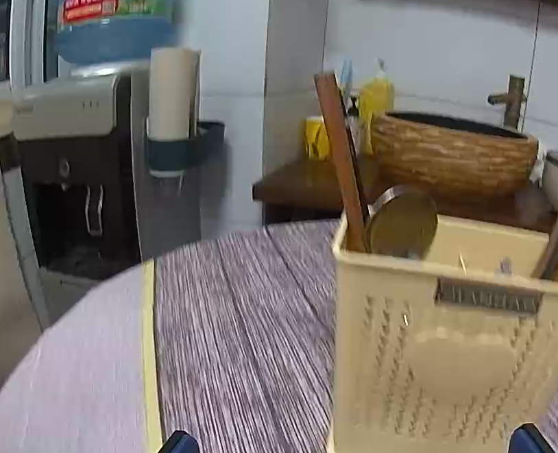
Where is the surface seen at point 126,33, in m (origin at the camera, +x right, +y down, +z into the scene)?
(-0.309, -0.388, 0.733)

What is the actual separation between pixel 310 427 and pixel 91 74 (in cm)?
75.5

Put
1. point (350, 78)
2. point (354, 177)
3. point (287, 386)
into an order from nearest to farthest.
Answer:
point (354, 177), point (287, 386), point (350, 78)

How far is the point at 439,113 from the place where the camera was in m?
1.11

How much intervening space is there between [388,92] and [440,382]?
1036 mm

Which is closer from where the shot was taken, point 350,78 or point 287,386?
point 287,386

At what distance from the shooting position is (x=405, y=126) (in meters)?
0.78

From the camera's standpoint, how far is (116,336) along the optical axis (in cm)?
37.6

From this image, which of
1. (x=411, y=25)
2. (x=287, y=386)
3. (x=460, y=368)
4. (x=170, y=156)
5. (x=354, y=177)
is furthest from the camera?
(x=411, y=25)

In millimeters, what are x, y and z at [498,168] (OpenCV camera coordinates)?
(416, -128, 736)

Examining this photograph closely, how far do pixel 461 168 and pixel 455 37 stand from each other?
1.736 feet

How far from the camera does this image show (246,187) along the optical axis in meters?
0.96

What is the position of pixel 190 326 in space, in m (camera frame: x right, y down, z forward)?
(-0.087, 0.093, 0.392)

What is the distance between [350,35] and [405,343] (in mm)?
1134

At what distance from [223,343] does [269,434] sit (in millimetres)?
117

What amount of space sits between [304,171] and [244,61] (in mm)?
291

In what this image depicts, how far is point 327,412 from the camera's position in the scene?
11.37 inches

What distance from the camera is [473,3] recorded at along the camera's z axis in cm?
97.2

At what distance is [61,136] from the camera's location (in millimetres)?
730

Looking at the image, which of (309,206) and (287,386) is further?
(309,206)

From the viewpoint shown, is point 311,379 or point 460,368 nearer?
point 460,368

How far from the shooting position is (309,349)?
1.174 feet

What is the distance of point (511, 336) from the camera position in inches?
6.93
